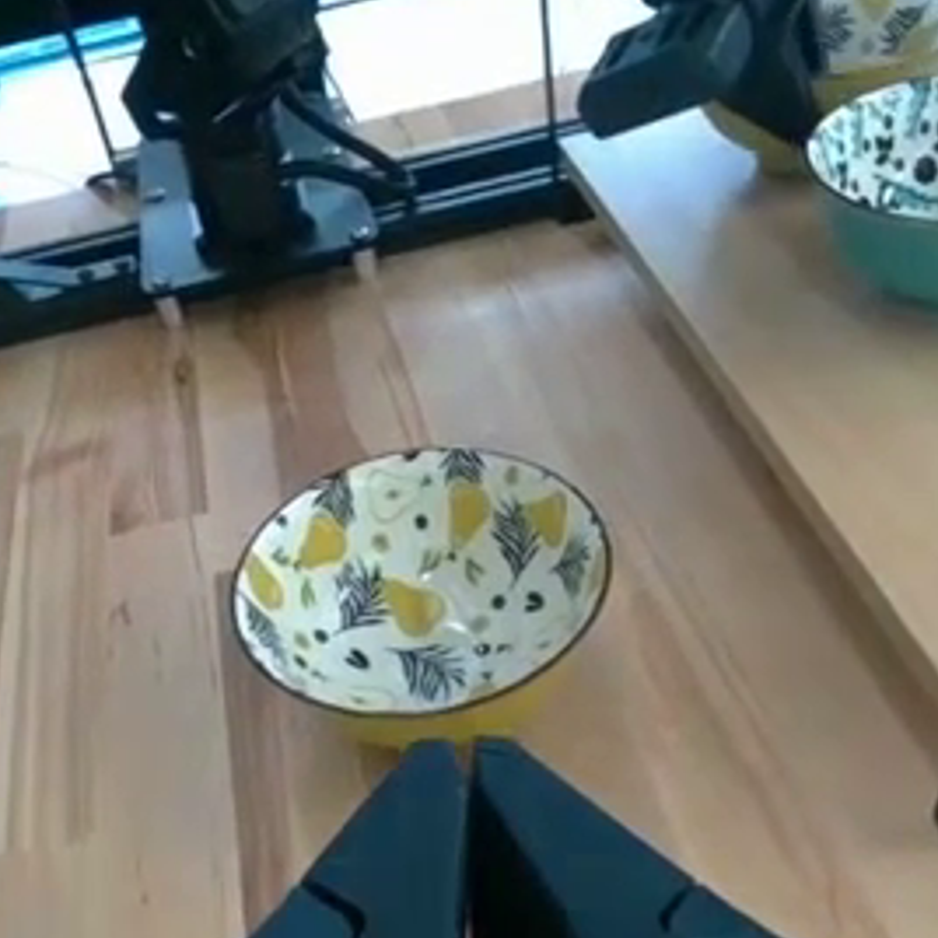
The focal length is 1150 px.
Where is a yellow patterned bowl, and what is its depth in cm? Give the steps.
Location: (425, 572)
Opposite edges: (334, 713), (505, 456)
Size in pixels = sqrt((505 - 334)**2 + (713 - 456)**2) = 309 px
Actual size ~ 10.4 cm
Distance from the camera = focal length * actual size / size in pixels = 1150 * 10.4 / 309 = 38.7 cm
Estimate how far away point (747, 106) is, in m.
0.468
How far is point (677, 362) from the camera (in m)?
0.499
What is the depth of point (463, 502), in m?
0.402
